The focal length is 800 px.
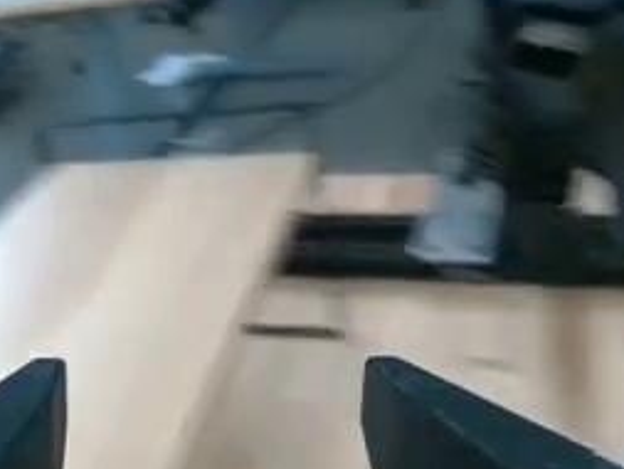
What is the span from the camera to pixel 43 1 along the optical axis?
2.36m

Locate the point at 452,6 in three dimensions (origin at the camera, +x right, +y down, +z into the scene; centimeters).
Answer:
(67.5, -114.2, 425.8)

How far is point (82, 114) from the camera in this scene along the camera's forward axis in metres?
3.85

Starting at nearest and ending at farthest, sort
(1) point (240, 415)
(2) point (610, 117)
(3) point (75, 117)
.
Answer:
1. (2) point (610, 117)
2. (1) point (240, 415)
3. (3) point (75, 117)

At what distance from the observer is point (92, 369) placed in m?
0.35

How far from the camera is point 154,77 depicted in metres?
3.91

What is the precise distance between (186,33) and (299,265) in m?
4.07

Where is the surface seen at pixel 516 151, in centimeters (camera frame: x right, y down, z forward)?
(13.5, -5.6, 58.5)

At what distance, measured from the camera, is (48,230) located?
1.591ft

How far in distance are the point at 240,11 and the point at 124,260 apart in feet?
15.08

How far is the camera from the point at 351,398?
54.5cm

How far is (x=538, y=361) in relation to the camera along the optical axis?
1.830 feet

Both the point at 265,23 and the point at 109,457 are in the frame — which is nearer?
the point at 109,457

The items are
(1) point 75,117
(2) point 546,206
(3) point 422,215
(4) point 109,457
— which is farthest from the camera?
(1) point 75,117

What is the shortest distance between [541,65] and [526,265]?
0.29 m

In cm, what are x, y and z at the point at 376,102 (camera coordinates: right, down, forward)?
(23.3, -51.6, 327.1)

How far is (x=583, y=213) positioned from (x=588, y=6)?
33.8 cm

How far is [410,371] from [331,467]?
0.41 meters

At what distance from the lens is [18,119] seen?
3.96 meters

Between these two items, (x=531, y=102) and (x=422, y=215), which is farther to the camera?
(x=422, y=215)

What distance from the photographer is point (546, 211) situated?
0.61 m

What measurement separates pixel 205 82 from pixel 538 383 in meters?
3.48

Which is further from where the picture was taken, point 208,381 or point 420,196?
point 420,196
